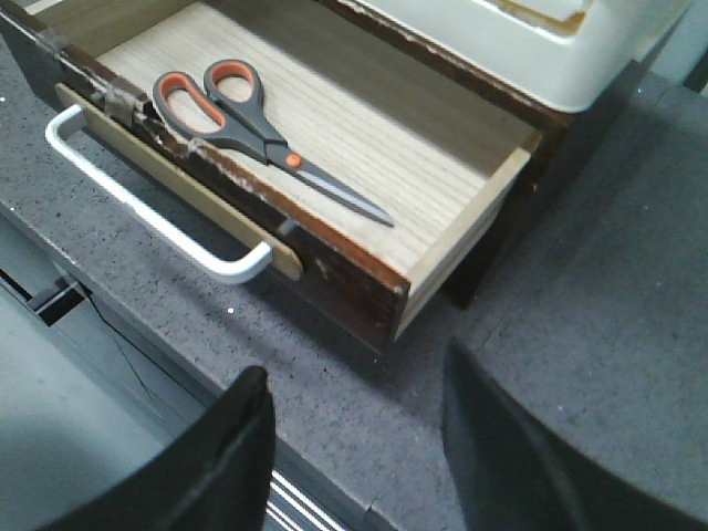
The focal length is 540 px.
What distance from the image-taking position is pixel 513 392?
41.9 centimetres

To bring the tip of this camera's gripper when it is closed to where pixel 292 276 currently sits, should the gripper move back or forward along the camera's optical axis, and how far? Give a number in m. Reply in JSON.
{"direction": "forward", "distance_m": 0.181}

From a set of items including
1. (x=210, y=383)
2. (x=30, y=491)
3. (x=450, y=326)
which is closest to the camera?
(x=210, y=383)

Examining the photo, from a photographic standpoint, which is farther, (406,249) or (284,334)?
(284,334)

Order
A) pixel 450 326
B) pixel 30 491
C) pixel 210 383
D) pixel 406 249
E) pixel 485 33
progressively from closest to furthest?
pixel 485 33, pixel 406 249, pixel 210 383, pixel 450 326, pixel 30 491

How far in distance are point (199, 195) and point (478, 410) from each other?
242 mm

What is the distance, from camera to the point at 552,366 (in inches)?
17.09

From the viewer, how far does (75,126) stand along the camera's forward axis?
1.096 ft

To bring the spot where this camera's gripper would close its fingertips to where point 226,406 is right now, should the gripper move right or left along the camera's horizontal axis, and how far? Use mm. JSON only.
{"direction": "left", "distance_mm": 24}

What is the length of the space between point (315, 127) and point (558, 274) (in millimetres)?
255

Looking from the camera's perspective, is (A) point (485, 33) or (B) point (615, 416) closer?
(A) point (485, 33)

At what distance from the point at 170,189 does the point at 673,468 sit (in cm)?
39.8

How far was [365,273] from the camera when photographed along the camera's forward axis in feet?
0.807

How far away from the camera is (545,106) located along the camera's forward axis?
0.285m

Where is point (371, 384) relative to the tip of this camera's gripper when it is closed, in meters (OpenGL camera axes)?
(0.012, -0.068, -0.295)

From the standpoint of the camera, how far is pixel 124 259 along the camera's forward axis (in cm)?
45.3

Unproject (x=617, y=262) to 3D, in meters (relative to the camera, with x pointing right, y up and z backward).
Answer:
(0.243, -0.009, -0.499)

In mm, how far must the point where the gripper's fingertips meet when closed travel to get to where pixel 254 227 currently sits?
184

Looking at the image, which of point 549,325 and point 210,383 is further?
point 549,325

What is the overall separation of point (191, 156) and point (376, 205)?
0.119 m

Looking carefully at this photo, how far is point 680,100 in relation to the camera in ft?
2.111

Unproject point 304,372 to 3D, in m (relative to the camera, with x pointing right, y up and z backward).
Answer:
(-0.035, -0.090, -0.412)

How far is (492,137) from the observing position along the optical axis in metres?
0.389

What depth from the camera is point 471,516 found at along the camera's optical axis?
0.312ft

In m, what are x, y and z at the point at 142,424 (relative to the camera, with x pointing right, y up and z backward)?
(-0.469, -0.386, -1.233)

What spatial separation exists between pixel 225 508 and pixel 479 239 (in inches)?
11.81

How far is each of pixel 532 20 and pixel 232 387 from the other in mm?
244
